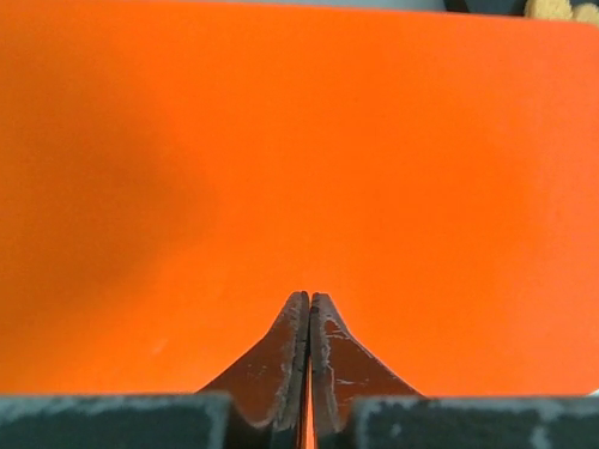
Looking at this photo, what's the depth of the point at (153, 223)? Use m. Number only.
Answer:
0.175
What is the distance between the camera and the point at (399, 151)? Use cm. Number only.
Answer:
21.4
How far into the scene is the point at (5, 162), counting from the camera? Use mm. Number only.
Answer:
159
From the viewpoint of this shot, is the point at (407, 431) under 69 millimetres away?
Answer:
Yes
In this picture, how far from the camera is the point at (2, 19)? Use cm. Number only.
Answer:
16.0
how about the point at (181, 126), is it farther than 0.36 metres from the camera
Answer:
No
